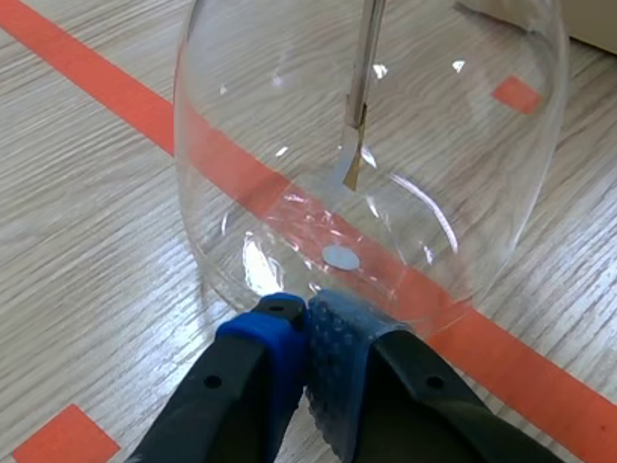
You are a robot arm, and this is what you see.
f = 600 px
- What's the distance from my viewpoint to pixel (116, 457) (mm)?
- 140mm
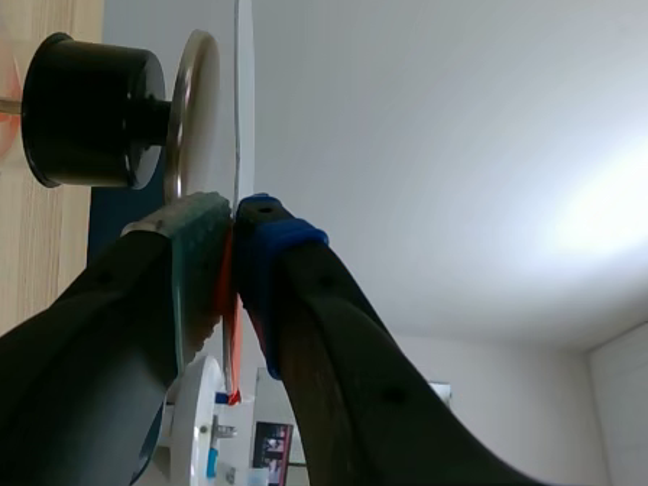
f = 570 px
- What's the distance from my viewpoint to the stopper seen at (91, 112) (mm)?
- 125mm
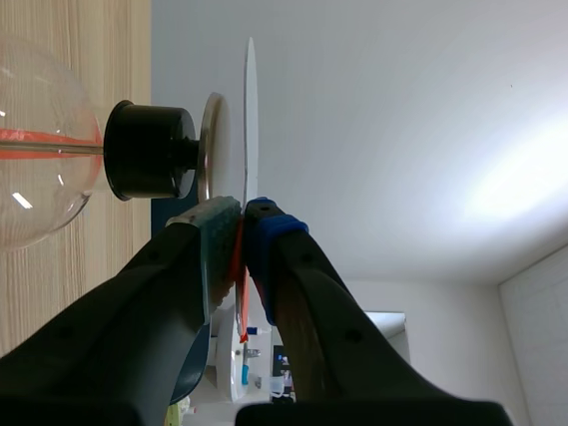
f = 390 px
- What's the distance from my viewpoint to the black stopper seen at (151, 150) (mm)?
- 138mm
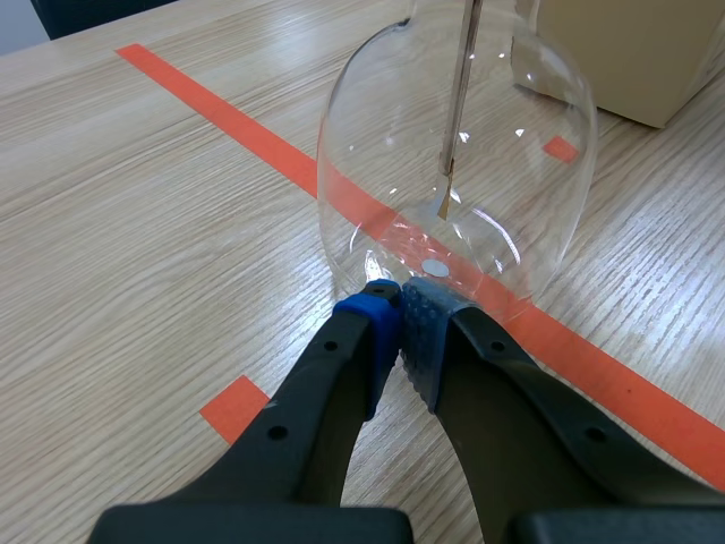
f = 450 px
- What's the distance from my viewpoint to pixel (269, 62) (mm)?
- 325mm
